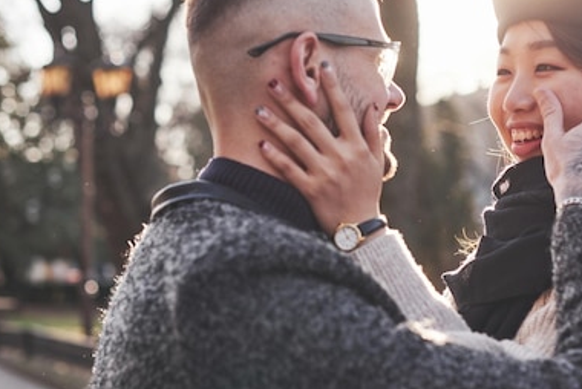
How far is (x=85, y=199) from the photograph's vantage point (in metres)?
17.4

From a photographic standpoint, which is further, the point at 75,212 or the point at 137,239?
the point at 75,212

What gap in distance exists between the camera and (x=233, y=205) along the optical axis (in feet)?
5.65

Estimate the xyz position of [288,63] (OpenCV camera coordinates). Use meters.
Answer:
(0.00, -0.22, 1.83)

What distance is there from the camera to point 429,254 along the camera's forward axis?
9103 mm

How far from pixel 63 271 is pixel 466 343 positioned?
62.4m

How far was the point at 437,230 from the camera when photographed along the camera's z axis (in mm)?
14664

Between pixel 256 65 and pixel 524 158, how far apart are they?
2.38 feet

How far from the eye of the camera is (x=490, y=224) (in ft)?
7.36

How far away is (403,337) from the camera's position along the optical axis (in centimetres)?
154

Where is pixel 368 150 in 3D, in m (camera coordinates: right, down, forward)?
(0.13, -0.07, 1.85)

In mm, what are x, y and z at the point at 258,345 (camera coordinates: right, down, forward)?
(-46, 211, 1536)

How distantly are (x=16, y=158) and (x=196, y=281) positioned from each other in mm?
48483

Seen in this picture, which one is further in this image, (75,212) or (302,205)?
(75,212)

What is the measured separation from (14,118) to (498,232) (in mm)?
44246

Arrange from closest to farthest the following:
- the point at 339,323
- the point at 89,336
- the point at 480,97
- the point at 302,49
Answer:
the point at 339,323
the point at 302,49
the point at 89,336
the point at 480,97

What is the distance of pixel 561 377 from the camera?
4.99ft

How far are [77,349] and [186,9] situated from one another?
43.9 ft

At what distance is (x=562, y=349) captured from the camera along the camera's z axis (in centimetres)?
161

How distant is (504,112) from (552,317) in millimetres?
643

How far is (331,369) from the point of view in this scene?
1513 millimetres

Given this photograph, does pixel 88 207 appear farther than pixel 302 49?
Yes

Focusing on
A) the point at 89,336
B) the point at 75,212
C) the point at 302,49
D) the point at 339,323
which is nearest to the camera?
the point at 339,323
